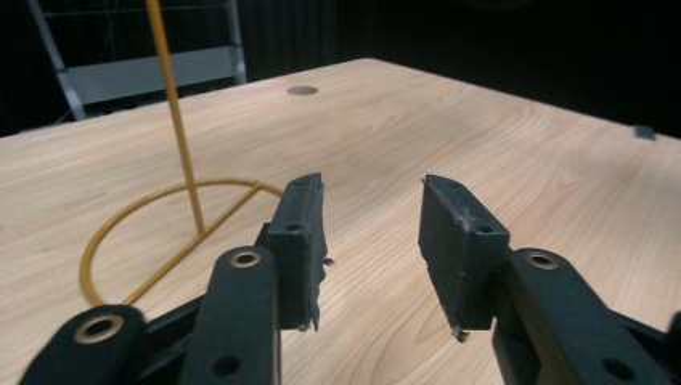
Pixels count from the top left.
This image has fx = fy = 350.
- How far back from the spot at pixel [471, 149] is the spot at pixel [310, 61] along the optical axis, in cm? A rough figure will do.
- 217 cm
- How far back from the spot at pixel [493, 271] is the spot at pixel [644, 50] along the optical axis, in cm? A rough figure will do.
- 61 cm
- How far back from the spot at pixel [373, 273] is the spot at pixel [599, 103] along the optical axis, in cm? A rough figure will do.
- 54 cm
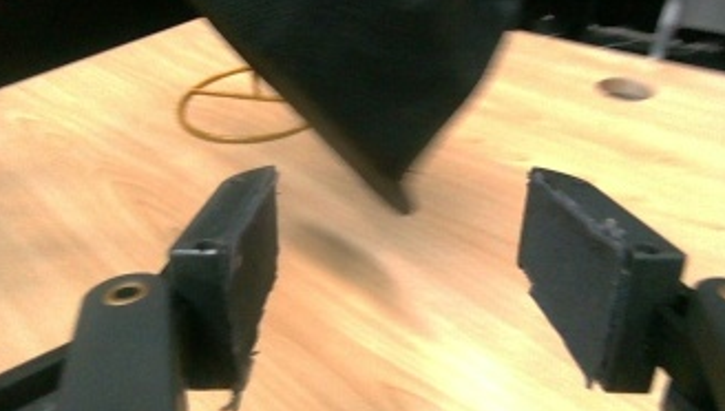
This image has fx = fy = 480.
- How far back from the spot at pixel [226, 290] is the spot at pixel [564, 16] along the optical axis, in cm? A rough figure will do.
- 183 cm
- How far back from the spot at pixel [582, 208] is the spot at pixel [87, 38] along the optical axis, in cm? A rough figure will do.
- 109 cm
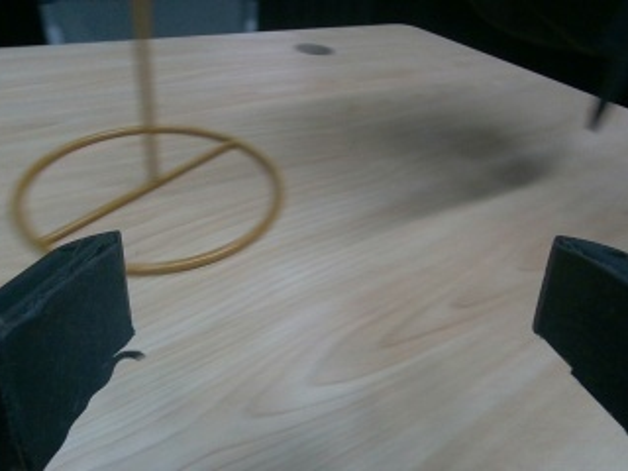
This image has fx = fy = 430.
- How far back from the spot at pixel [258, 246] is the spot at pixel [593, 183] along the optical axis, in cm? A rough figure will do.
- 11 cm
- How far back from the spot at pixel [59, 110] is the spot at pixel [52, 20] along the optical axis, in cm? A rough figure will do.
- 104 cm
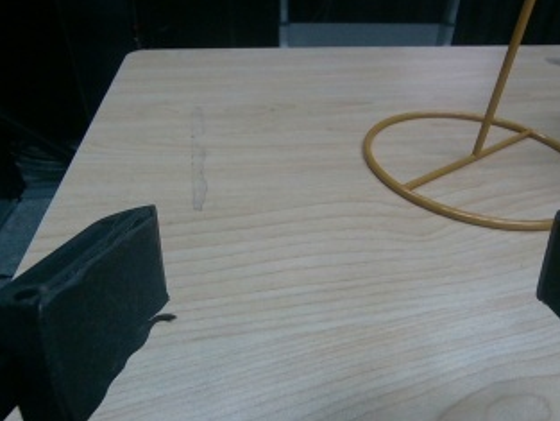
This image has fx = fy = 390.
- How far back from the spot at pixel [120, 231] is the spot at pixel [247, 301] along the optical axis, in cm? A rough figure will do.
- 9 cm
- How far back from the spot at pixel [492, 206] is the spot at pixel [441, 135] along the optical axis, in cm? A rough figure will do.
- 8 cm
